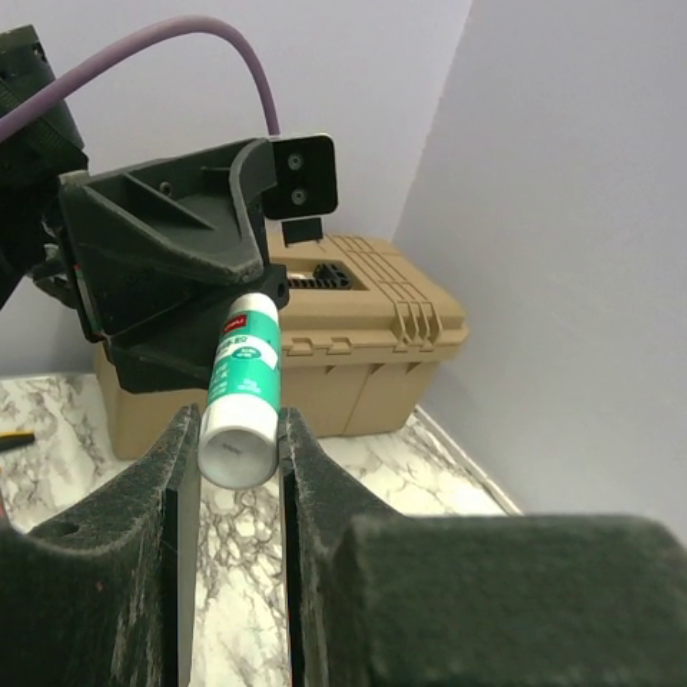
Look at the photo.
For a two-finger grasp, how wide is the glue stick in m? Answer: About 0.017 m
